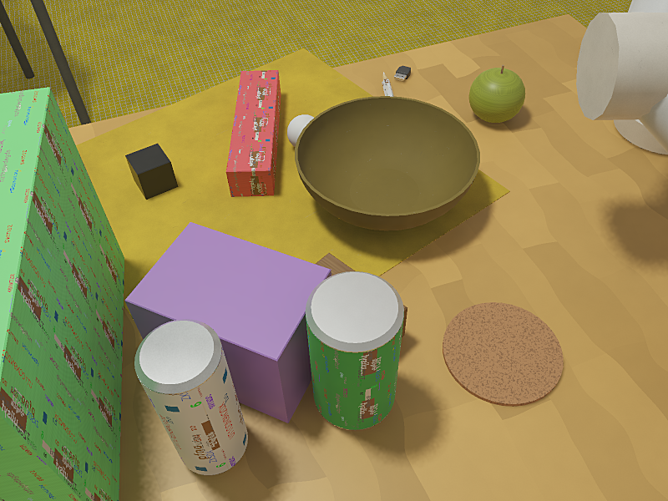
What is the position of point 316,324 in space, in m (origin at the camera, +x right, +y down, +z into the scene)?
(-0.011, 0.048, 0.395)

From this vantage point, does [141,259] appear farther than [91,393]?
Yes

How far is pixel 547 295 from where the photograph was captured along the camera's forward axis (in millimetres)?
558

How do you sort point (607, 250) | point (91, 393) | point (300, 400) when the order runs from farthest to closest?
point (607, 250), point (300, 400), point (91, 393)

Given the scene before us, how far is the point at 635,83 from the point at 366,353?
0.909ft

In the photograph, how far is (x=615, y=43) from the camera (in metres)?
0.44

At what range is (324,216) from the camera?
62.9cm

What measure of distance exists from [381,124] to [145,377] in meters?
0.42

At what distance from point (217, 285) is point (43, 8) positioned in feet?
4.49

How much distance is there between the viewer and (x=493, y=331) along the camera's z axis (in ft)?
1.73

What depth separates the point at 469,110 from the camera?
0.74 metres

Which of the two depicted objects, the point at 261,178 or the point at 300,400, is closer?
the point at 300,400

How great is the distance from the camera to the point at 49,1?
229.7 cm

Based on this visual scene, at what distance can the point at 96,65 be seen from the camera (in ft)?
6.55

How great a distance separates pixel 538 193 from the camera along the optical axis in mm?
646

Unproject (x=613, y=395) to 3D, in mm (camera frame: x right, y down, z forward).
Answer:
(225, 117, 490)

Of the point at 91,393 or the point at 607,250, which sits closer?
the point at 91,393

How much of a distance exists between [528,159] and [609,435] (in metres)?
0.32

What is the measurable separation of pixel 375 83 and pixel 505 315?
381 mm

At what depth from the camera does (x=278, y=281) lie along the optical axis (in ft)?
1.48

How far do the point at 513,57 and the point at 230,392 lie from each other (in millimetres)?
630

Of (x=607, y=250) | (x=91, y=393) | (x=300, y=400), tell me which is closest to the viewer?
(x=91, y=393)

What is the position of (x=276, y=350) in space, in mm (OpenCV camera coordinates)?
(-39, 68, 413)
